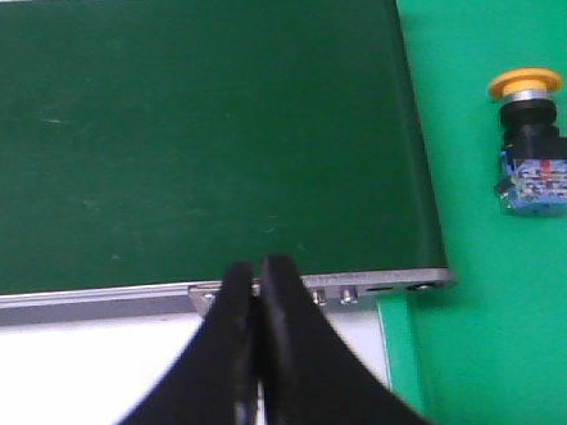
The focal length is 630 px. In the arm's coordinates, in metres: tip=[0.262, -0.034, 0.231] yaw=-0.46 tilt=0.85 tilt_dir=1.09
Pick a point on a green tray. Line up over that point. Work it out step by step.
Green tray: at (538, 360)
Going straight down, the gripper lands at: (261, 415)
Gap right in the image ≈ 0.136 m
Gap up in the image ≈ 0.024 m
Image right, in the arm's axes = (cos(yaw), sin(yaw)) = (cos(-0.46), sin(-0.46)) = (0.896, -0.444)
Image up, in the arm's axes = (-sin(yaw), cos(yaw)) = (0.444, 0.896)
Move = gap right * image right + gap up * image up = 0.136 * (0.896, -0.444) + 0.024 * (0.444, 0.896) = (0.133, -0.039) m
Goal = tip + move = (0.262, -0.034) + (0.133, -0.039) = (0.395, -0.073) m
Length of the move = sqrt(0.133^2 + (-0.039)^2) = 0.139 m
Lined up already (within 0.02 m)? 0.139 >= 0.02, so no
